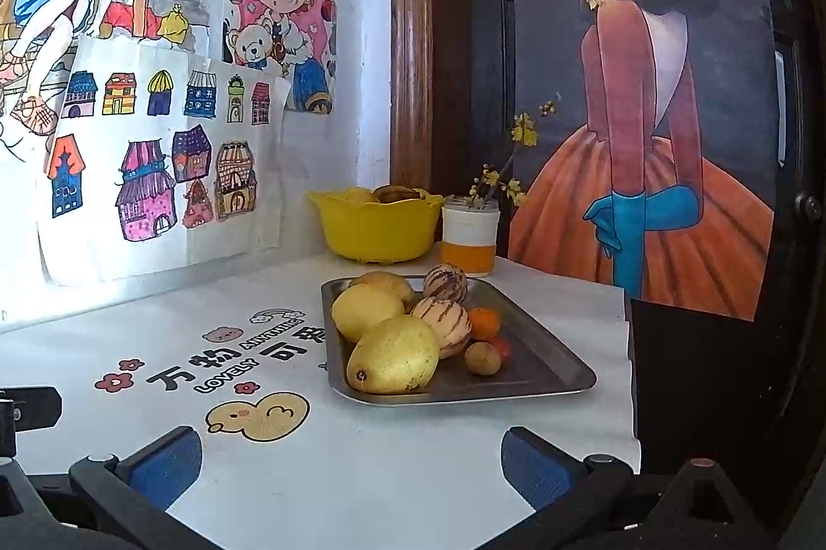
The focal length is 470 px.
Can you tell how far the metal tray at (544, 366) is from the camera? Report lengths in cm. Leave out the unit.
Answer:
36.7
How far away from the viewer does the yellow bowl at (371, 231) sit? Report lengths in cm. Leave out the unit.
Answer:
64.3
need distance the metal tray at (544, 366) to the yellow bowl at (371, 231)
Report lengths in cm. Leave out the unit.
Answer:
34.6
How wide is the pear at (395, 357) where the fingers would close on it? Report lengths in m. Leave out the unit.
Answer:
0.060
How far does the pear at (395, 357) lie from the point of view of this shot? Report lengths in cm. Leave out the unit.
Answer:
30.0
